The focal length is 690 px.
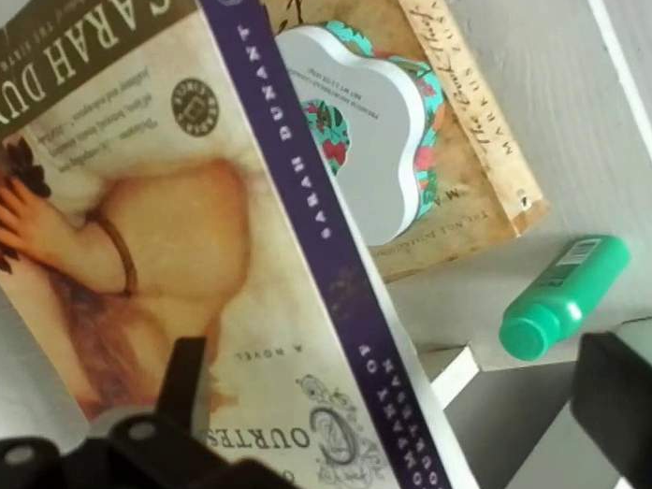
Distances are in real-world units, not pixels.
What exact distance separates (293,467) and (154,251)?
68mm

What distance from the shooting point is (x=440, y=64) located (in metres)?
0.336

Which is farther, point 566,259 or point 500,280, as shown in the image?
point 500,280

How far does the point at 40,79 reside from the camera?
0.571ft

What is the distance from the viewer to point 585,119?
346 millimetres

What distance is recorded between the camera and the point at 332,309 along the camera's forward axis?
154 millimetres

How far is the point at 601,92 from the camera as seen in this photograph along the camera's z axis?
338 mm

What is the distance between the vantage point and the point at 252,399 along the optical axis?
178 mm

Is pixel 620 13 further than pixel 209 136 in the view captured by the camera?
Yes

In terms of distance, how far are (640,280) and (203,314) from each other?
26.4 centimetres

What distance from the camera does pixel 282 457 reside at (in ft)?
0.592

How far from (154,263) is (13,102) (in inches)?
2.38

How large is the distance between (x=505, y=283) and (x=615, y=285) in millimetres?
59

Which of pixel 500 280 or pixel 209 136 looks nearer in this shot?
pixel 209 136

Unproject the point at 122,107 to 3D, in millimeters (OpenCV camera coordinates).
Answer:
(-49, -32, 161)

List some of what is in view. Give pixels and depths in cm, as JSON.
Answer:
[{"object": "book", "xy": [190, 239], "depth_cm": 16.7}]

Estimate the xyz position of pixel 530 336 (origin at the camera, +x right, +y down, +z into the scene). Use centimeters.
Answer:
(8.8, 4.0, 30.3)

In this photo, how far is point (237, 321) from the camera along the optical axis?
16.9 centimetres
